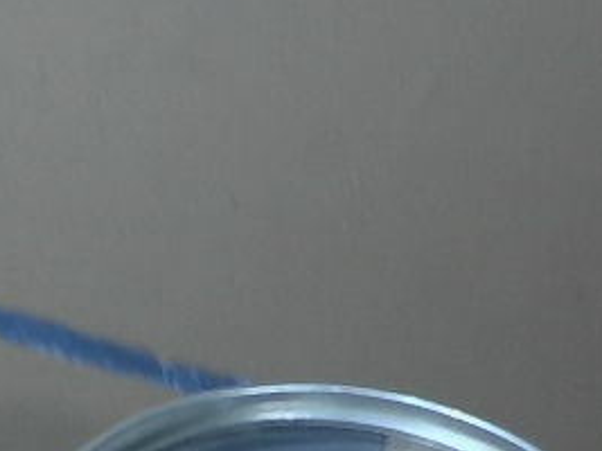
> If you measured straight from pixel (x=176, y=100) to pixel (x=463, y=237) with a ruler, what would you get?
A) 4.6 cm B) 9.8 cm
B) 9.8 cm
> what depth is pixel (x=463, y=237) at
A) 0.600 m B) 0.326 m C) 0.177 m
B) 0.326 m
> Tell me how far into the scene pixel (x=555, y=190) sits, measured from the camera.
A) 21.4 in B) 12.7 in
B) 12.7 in
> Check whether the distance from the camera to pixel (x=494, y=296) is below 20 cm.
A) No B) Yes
A) No
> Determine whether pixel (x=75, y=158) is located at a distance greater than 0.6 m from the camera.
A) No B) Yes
A) No
